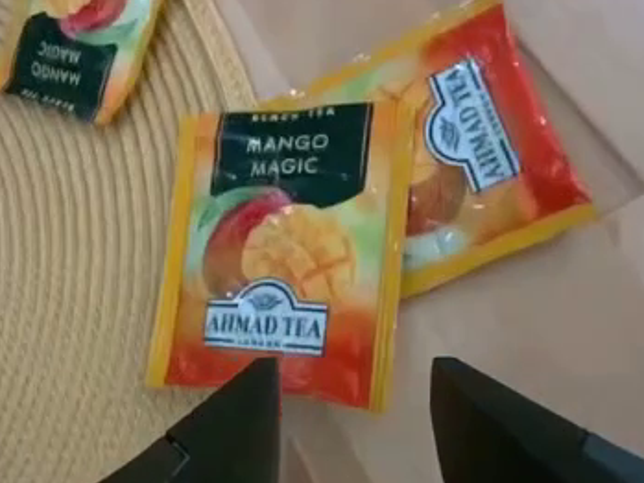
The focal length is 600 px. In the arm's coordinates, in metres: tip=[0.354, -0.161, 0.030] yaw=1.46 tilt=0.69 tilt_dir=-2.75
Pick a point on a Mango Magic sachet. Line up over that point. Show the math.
Mango Magic sachet: pixel (272, 251)
Spot straight below the gripper: (408, 401)
Error right in the picture ≈ -0.031 m
Error up in the picture ≈ 0.037 m
Picture right, in the arm's axes = (cos(yaw), sin(yaw)) = (cos(1.46), sin(1.46)) = (0.111, 0.994)
Picture up, in the arm's axes = (-sin(yaw), cos(yaw)) = (-0.994, 0.111)
Move = error right × picture right + error up × picture up = -0.031 × (0.111, 0.994) + 0.037 × (-0.994, 0.111) = (-0.040, -0.027) m
New position = tip + move = (0.354, -0.161) + (-0.040, -0.027) = (0.314, -0.188) m
Distance to move = √((-0.040)² + (-0.027)²) = 0.048 m
Already lined up (within 0.02 m)? 0.048 ≥ 0.02, so no
